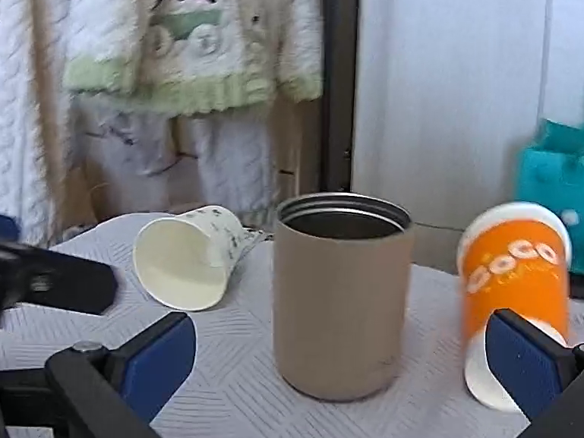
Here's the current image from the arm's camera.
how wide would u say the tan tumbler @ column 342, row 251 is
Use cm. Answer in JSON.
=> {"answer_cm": 7.0}
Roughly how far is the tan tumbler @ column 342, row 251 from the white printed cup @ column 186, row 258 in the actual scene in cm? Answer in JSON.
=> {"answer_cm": 16.4}
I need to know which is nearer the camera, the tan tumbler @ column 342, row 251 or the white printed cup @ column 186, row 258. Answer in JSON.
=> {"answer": "tan tumbler"}
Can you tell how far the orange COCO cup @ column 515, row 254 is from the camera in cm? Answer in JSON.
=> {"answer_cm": 34.3}
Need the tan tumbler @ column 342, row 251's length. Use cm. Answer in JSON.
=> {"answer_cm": 11.8}
